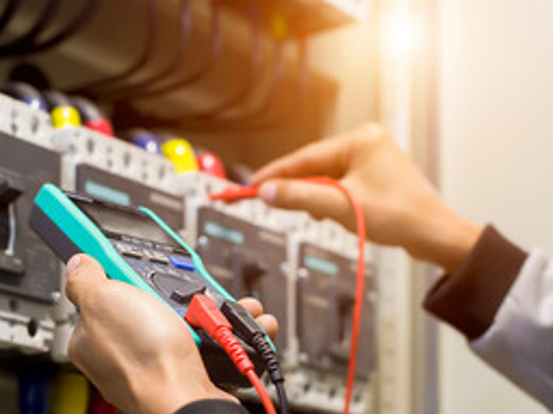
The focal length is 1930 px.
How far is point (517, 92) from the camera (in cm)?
157.7
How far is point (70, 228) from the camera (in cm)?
108.6
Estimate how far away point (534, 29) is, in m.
1.569
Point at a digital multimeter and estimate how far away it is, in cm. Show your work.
Position in the image: (135, 259)
Edges: (42, 187), (263, 365)
Size in pixels = √((263 - 42)² + (365 - 187)²) = 284 px
Physical size ≈ 16.0 cm
Depth = focal length · physical size / size in pixels = 1930 · 16.0 / 284 = 108.7 cm
